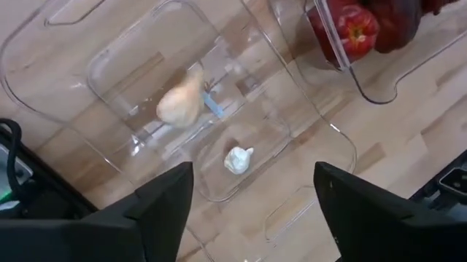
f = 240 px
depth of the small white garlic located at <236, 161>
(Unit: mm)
286mm, roughly.

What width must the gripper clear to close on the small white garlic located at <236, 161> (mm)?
Close to 28mm.

